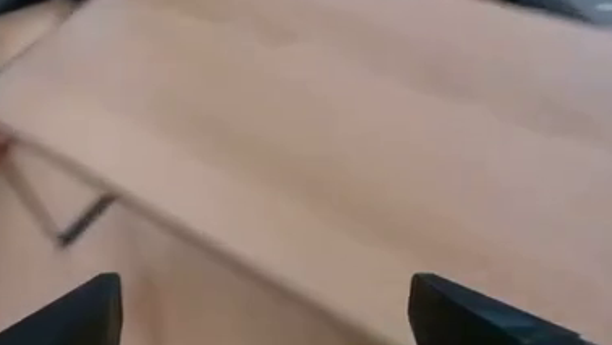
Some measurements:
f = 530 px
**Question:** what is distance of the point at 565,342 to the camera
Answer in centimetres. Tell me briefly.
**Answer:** About 7.9 cm from the camera.

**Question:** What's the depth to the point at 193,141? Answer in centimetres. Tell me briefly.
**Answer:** Estimated at 23.9 cm.

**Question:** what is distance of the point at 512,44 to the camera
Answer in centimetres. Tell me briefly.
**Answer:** About 27.5 cm from the camera.

